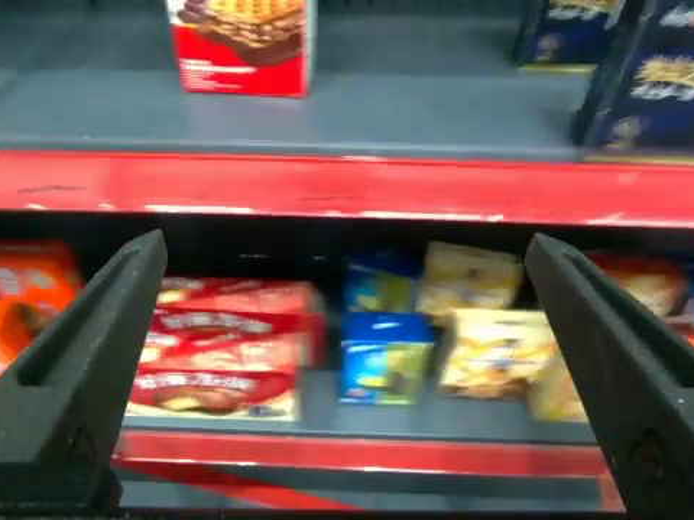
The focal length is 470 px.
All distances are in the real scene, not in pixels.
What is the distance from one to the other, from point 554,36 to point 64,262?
2.052 feet

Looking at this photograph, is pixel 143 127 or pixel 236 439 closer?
pixel 143 127

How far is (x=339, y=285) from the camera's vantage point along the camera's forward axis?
838 millimetres

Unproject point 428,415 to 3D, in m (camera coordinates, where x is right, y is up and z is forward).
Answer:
(0.118, -0.230, 0.707)

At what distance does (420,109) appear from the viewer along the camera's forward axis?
375mm

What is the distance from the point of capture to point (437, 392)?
2.372 ft

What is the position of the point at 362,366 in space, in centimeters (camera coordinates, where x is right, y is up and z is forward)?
(1.8, -13.8, 61.4)

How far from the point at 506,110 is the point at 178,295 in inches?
18.47

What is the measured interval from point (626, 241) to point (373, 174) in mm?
573

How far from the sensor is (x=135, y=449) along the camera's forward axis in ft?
2.20

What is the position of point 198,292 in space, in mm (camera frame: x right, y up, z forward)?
(-205, -46, 643)

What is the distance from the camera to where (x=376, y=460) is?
693mm

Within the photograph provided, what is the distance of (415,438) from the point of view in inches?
27.19

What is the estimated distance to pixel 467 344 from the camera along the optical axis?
61.1 cm

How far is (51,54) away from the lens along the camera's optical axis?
42.6 centimetres

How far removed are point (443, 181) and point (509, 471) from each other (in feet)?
1.79

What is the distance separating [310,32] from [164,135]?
0.448ft

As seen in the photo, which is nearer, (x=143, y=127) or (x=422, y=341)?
(x=143, y=127)

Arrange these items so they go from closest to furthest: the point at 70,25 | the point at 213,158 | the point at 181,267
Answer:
1. the point at 213,158
2. the point at 70,25
3. the point at 181,267

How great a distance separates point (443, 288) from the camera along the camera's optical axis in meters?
0.72

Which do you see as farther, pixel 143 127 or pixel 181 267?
pixel 181 267

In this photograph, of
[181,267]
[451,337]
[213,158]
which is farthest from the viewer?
[181,267]

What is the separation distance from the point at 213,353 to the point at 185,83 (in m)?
0.33
